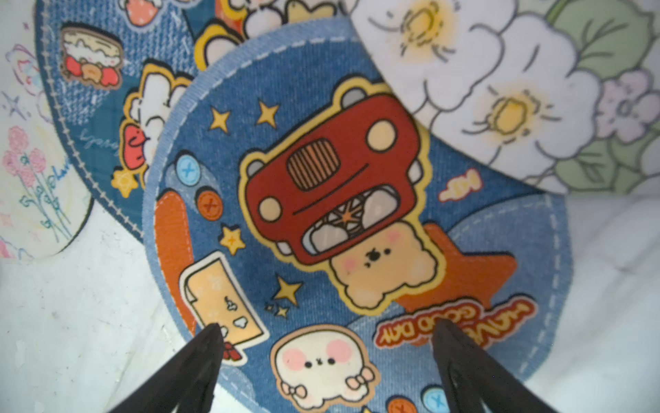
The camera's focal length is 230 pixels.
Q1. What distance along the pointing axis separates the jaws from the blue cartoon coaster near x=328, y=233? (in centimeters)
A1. About 2.3 cm.

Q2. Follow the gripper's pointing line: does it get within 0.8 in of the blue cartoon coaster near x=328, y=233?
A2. No.

